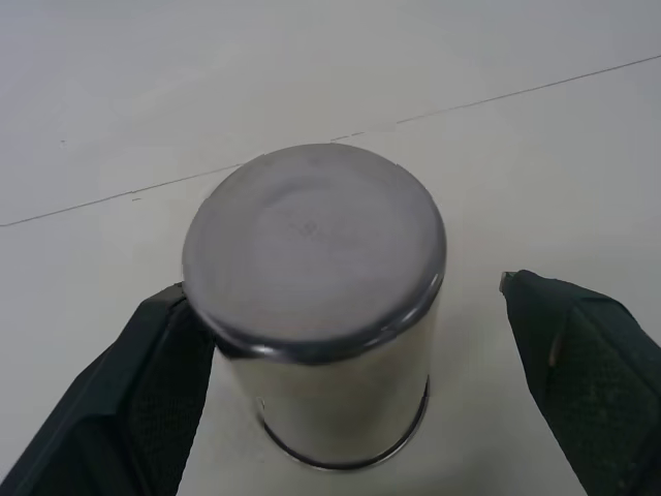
point [389, 322] → point [589, 441] length (inches) = 1.6
range to point [172, 437] (inches) = 2.7
lens-to-point [611, 384] distance (inches) = 2.4
